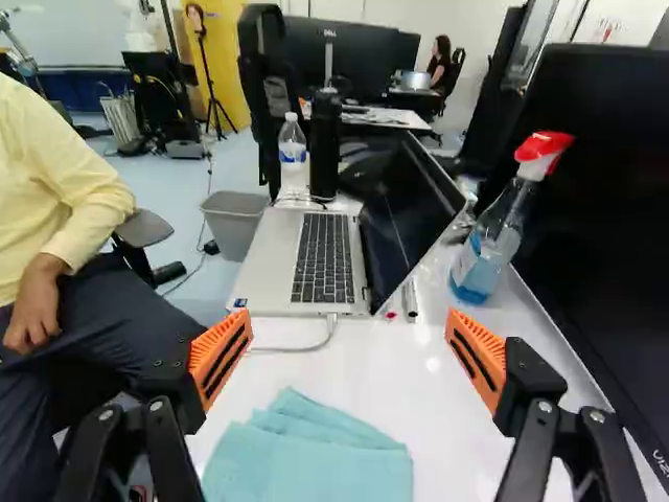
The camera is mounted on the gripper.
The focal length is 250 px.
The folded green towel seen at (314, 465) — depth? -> ~23.8 cm
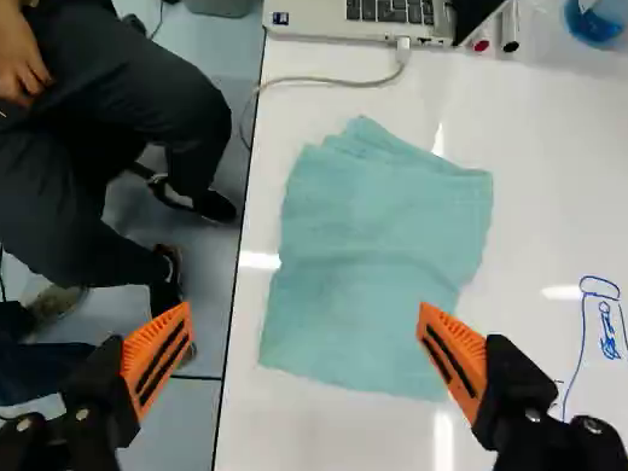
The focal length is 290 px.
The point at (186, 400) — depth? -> ~91.7 cm
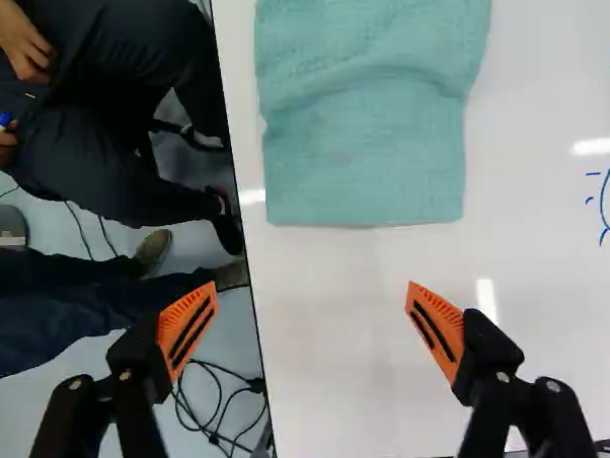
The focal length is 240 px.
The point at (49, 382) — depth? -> ~122.6 cm
